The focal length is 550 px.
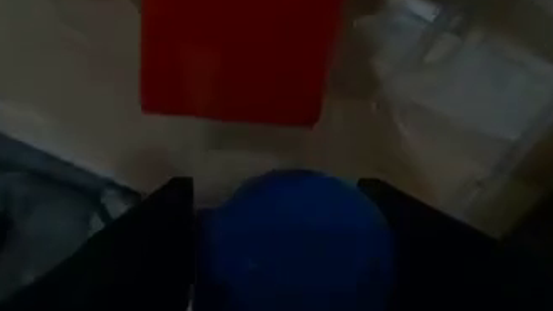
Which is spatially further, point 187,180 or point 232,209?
point 187,180

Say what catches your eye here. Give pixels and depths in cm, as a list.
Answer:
- blue stub (293, 254): 8.1 cm

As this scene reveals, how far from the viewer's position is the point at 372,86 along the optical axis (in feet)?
0.44

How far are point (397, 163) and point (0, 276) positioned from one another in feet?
0.41

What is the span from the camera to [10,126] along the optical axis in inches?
5.60

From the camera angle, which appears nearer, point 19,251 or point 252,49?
point 252,49

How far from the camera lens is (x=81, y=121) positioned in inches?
5.57

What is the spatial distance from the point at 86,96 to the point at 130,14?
0.03 m

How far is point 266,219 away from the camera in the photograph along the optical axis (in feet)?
0.27

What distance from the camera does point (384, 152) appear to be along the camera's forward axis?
147 mm

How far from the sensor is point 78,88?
0.444 feet

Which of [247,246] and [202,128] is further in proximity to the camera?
[202,128]

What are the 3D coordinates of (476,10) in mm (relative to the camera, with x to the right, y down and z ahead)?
(44, -32, 124)

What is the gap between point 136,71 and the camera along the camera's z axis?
5.24 inches

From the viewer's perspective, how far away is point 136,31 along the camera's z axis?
0.13 metres

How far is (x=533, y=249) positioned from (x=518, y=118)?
43 mm

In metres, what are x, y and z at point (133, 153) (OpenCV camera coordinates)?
(-0.039, 0.000, 0.148)

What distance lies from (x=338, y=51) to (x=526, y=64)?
44 millimetres
